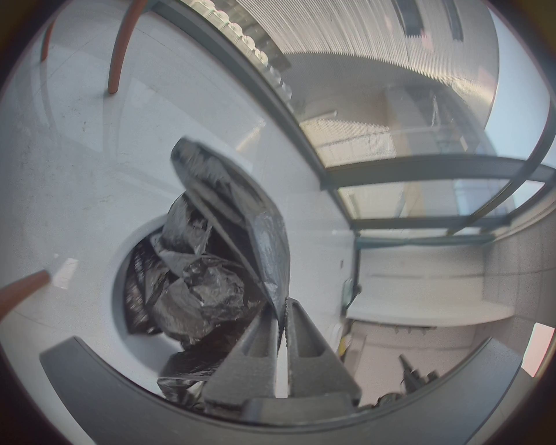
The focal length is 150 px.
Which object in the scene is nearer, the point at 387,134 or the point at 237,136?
the point at 237,136

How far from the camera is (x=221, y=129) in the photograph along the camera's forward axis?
1.512ft

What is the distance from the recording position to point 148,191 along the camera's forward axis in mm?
284

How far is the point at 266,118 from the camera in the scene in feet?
2.225

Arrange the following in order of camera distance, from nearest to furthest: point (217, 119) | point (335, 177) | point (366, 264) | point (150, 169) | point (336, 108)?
point (150, 169)
point (217, 119)
point (336, 108)
point (335, 177)
point (366, 264)

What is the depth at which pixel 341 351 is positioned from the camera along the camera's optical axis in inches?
83.63

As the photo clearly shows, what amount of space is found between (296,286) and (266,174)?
25.61 inches

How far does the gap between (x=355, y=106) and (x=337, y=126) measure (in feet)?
0.537

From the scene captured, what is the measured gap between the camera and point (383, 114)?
57.8 centimetres

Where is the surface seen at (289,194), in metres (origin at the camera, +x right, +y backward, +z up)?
(0.064, -0.830, 0.155)

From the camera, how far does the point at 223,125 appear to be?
46.7 centimetres

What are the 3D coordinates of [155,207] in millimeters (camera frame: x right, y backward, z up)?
(-295, -299, 36)

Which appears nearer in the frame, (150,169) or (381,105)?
(150,169)

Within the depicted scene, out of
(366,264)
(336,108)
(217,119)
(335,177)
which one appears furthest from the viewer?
(366,264)

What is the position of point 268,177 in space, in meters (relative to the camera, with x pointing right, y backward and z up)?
(-0.042, -0.682, 0.210)

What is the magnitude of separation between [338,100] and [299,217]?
0.679 metres

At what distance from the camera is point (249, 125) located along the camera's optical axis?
0.576 m

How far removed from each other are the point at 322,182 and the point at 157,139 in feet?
3.626

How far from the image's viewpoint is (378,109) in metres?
0.567

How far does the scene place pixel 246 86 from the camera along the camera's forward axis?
20.43 inches

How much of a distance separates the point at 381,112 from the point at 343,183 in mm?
561

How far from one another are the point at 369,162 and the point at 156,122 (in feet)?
3.928

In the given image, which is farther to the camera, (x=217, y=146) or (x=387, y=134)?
(x=387, y=134)
